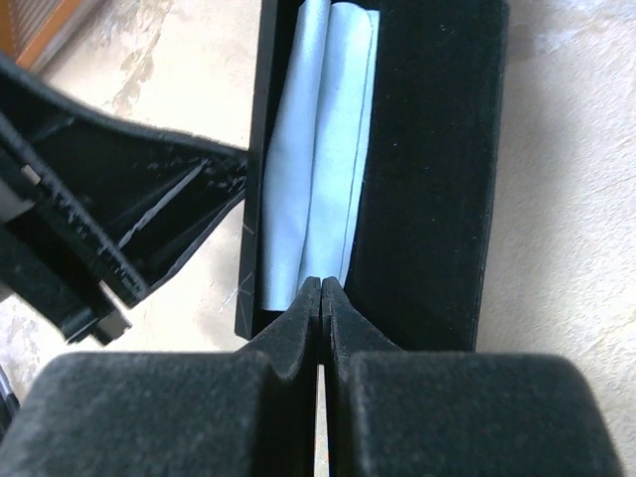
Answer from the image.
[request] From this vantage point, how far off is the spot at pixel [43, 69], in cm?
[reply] around 39 cm
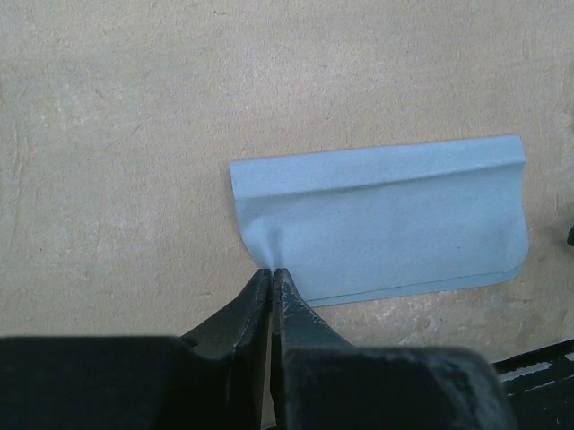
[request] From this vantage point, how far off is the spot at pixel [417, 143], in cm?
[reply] around 16 cm
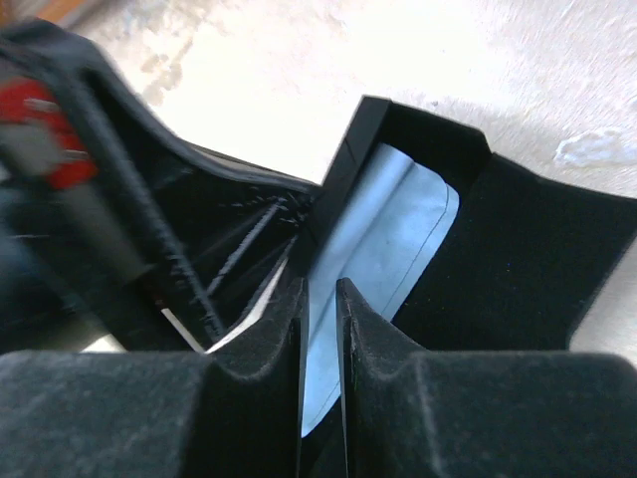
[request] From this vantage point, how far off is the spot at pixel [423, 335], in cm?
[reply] around 16 cm
